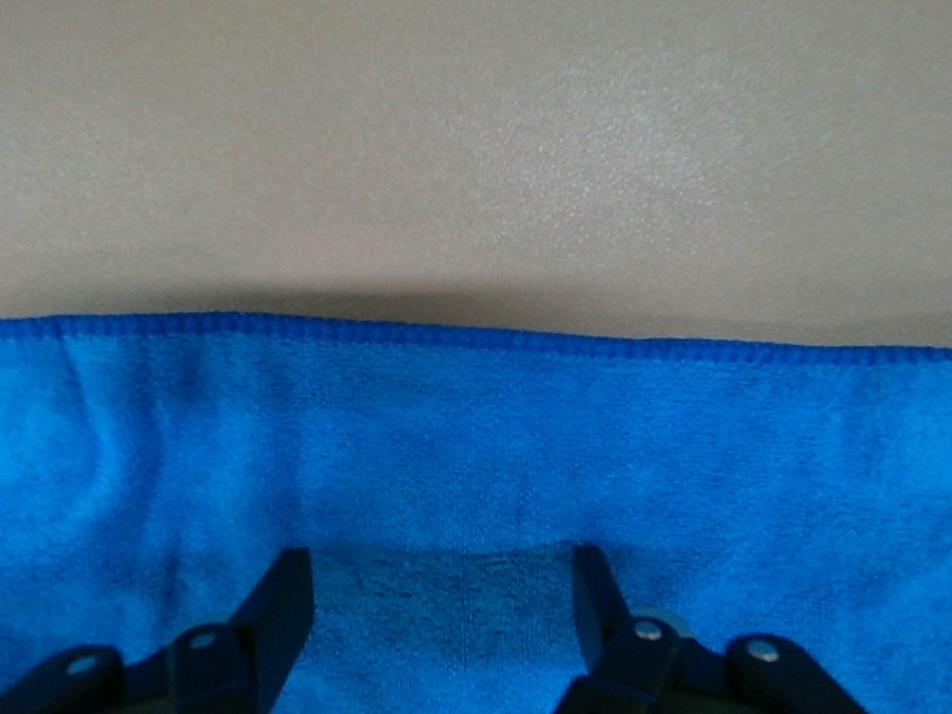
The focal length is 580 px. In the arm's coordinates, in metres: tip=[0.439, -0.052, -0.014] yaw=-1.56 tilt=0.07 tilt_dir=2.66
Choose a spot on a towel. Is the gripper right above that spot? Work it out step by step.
Towel: pixel (476, 426)
Spot straight below the gripper: (441, 568)
Error right in the picture ~ 0.010 m
Error up in the picture ~ 0.045 m
Picture right, in the arm's axes = (cos(yaw), sin(yaw)) = (cos(-1.56), sin(-1.56)) = (0.011, -1.000)
Picture up, in the arm's axes = (-sin(yaw), cos(yaw)) = (1.000, 0.011)
Move = error right * picture right + error up * picture up = 0.010 * (0.011, -1.000) + 0.045 * (1.000, 0.011) = (0.045, -0.010) m
Target = tip + move = (0.439, -0.052) + (0.045, -0.010) = (0.484, -0.062) m
Distance to move = sqrt(0.045**2 + (-0.010)**2) = 0.046 m
Lined up (within 0.02 m)? 0.046 >= 0.02, so no
